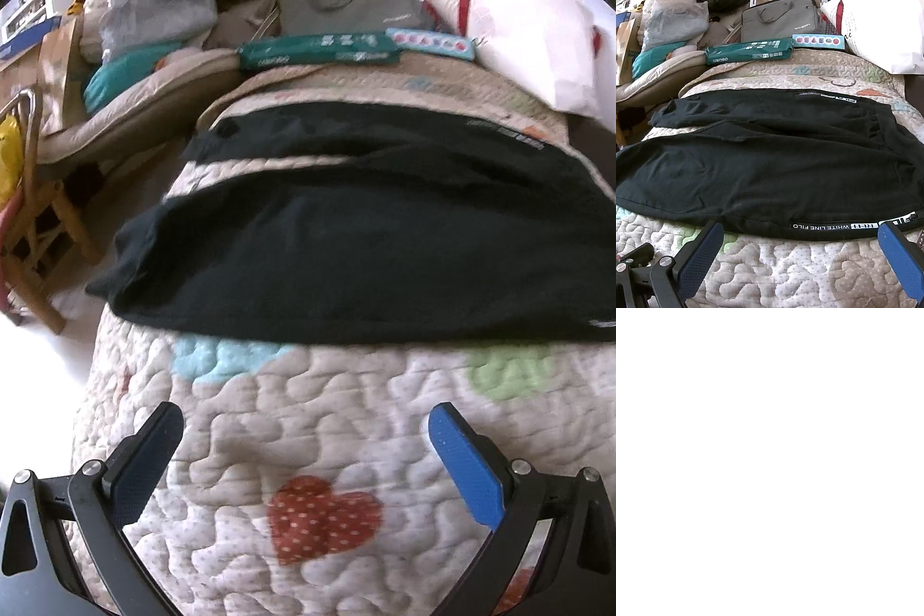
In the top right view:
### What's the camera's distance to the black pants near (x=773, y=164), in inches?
~9.3 inches

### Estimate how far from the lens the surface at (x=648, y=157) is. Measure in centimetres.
~26.5 centimetres

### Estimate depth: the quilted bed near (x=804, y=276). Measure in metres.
~0.128 metres

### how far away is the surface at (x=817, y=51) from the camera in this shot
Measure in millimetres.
~605 millimetres

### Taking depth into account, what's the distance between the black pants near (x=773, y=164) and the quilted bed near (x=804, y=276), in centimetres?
~14.0 centimetres

